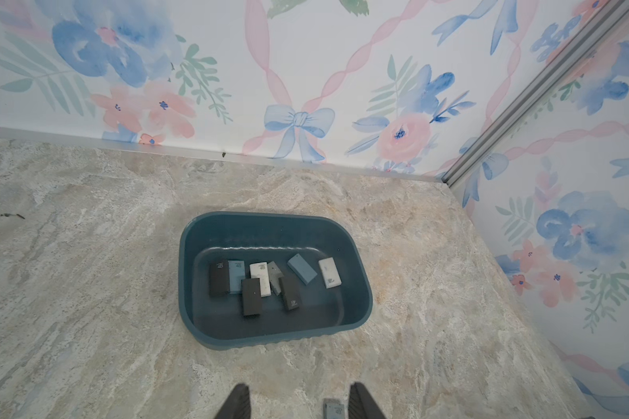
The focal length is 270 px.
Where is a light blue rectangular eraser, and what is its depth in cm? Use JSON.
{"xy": [297, 263], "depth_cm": 41.8}
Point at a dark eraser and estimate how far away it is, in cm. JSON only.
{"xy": [249, 284], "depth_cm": 35.7}
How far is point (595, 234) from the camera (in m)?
0.53
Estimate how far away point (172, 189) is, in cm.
42.4
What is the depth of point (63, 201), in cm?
35.5
